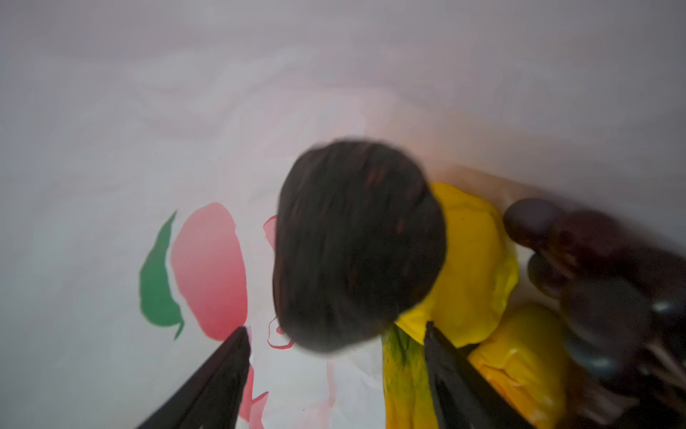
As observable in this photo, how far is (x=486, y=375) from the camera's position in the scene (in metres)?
0.108

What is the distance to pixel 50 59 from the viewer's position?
0.191m

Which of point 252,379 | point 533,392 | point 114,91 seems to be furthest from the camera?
point 252,379

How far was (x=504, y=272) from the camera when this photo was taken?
112 millimetres

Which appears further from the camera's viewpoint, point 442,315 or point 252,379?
point 252,379

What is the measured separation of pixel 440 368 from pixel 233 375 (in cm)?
7.0

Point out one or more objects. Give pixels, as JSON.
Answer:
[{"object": "blurred avocado", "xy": [356, 245]}]

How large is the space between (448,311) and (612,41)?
9.8 centimetres

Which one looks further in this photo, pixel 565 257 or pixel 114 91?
pixel 114 91

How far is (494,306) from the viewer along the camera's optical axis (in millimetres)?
110

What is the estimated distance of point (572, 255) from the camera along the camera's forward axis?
0.084 meters

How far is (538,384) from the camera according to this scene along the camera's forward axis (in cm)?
9.5

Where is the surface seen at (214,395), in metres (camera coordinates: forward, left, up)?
(0.070, 0.035, -0.053)

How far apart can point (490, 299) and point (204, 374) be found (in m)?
0.116

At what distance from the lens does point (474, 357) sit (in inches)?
4.41

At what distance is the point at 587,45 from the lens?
0.066 metres

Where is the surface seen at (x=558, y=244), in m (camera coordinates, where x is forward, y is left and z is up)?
(0.087, -0.082, -0.014)
